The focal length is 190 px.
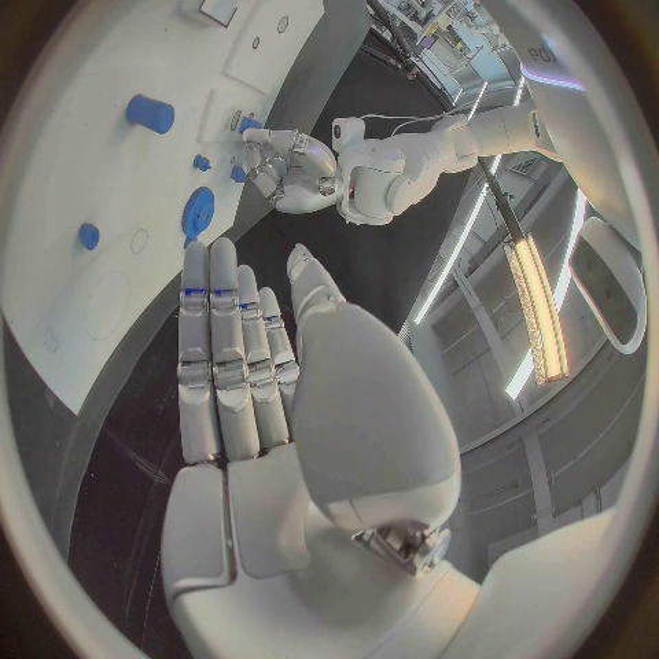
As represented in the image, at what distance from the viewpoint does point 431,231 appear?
1159 millimetres

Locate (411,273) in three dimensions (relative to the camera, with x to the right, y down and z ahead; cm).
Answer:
(64.7, -32.3, 126.1)

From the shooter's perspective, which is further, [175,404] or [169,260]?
[175,404]

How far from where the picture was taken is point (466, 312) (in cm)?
234.7

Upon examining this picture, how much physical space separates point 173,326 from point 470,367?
335.7 centimetres

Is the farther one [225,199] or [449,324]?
[449,324]

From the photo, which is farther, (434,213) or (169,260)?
(434,213)

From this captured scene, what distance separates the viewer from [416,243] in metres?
1.179

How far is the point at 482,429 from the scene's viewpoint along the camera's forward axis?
1.777m

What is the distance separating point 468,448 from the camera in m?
1.286

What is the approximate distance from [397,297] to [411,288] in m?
0.126

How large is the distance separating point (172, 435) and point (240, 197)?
709 mm

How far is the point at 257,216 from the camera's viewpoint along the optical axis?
0.524 m

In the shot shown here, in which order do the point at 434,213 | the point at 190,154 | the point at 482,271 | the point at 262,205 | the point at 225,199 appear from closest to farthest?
1. the point at 190,154
2. the point at 225,199
3. the point at 262,205
4. the point at 434,213
5. the point at 482,271

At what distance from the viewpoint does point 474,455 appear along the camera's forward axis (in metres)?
1.237

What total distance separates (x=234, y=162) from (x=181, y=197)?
11.7cm

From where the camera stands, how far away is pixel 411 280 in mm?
1284

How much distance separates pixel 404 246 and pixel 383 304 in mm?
367

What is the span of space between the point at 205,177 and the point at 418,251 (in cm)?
134.9

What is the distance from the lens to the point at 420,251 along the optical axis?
3.959 feet

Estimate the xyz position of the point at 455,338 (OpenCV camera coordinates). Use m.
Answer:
(2.036, 0.125, 2.448)

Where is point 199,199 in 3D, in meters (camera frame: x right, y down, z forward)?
(-0.164, -0.137, 0.190)

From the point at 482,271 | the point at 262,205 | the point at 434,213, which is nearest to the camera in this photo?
the point at 262,205
